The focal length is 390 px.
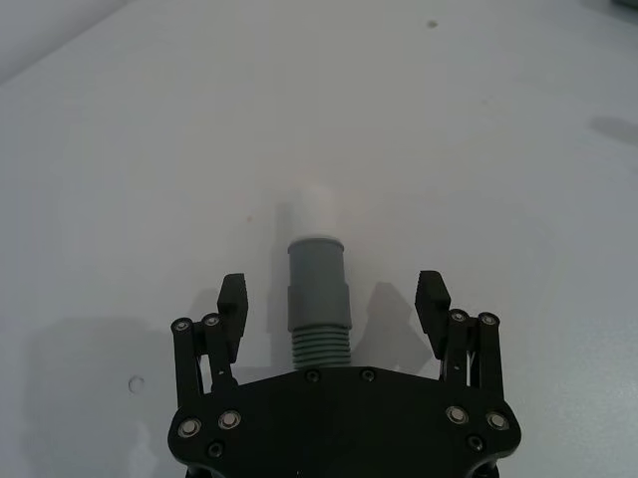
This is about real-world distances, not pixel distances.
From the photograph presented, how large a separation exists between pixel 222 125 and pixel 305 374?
16.5 centimetres

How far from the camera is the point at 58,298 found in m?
0.20

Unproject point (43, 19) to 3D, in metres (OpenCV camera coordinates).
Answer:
(-0.179, -0.145, 0.254)

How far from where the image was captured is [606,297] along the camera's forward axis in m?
0.18

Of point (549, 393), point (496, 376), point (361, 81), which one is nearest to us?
point (496, 376)

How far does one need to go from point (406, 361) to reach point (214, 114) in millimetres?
175

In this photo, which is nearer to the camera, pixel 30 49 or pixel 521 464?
pixel 521 464

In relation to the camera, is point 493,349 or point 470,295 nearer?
point 493,349

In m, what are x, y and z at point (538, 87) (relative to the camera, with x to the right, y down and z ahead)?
(0.129, -0.090, 0.227)

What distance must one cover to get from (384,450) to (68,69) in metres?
0.29

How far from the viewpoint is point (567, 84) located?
0.749 ft

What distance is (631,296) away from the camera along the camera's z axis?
182 mm

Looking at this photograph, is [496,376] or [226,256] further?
[226,256]

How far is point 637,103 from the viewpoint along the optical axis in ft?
0.73

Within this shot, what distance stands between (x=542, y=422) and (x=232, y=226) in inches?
6.66

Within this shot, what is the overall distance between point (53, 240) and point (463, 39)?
0.867 feet

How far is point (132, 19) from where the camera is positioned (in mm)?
271

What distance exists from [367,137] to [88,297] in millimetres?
167

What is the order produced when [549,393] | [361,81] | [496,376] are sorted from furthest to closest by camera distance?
[361,81]
[549,393]
[496,376]

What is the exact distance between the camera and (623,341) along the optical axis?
0.574 feet

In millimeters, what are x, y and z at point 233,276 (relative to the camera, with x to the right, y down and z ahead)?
(-36, 15, 168)

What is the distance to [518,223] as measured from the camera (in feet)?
0.64

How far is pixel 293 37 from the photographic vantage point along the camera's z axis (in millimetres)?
241
